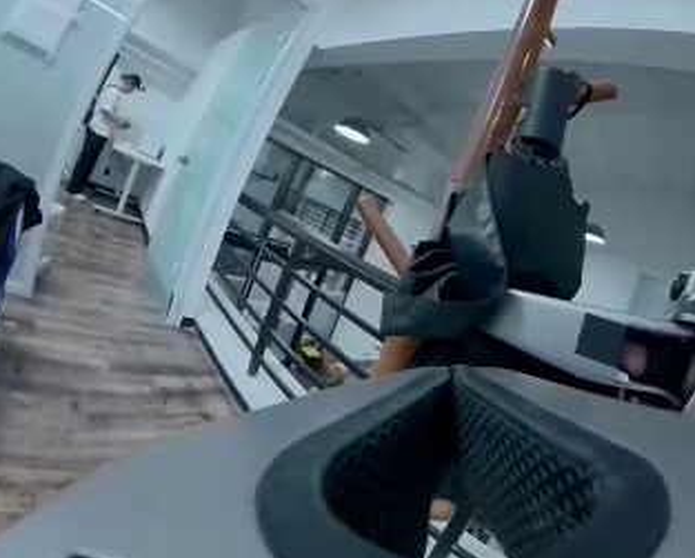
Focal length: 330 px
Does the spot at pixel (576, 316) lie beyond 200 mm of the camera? No.
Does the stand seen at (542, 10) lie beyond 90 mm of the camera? Yes.
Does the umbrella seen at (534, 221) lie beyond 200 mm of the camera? No.
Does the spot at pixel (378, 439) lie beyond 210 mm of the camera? No.
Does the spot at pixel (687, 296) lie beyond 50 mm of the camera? Yes.
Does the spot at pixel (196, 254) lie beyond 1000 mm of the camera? Yes.
